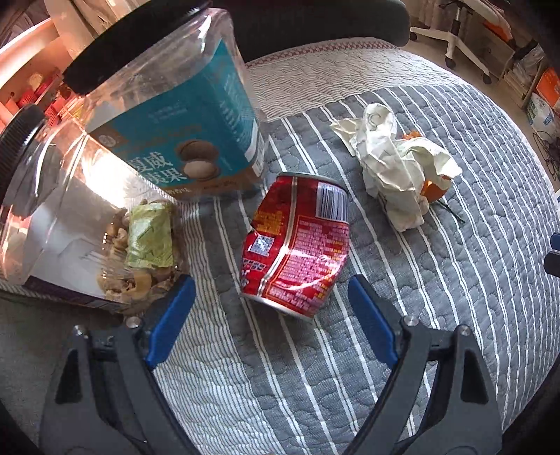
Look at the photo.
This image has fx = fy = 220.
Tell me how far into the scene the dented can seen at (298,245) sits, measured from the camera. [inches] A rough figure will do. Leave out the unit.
5

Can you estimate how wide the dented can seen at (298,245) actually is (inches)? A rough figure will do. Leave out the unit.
2

